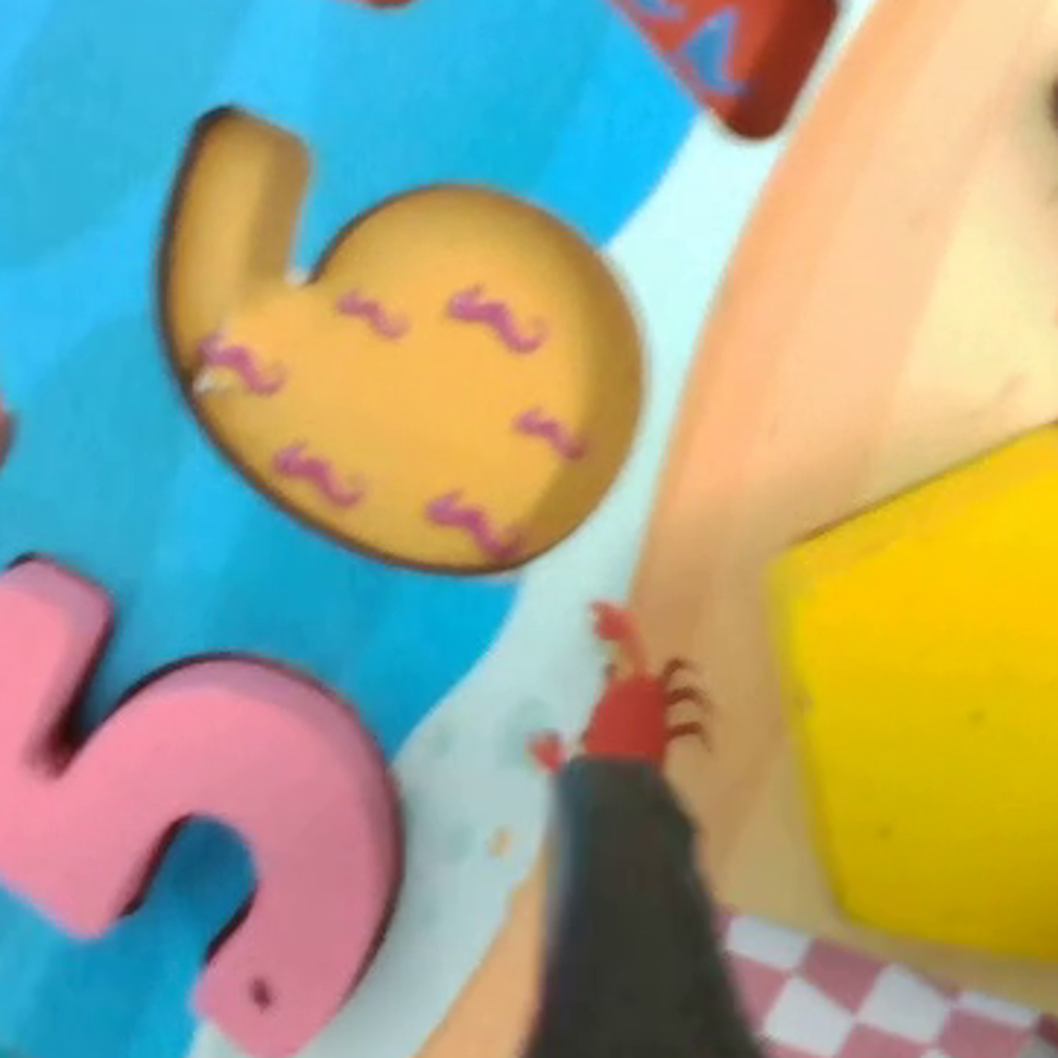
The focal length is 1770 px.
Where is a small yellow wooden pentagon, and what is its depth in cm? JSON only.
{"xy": [1001, 641], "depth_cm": 11.6}
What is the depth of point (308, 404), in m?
0.138
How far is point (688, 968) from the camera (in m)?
0.087
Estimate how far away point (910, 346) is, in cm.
12.3
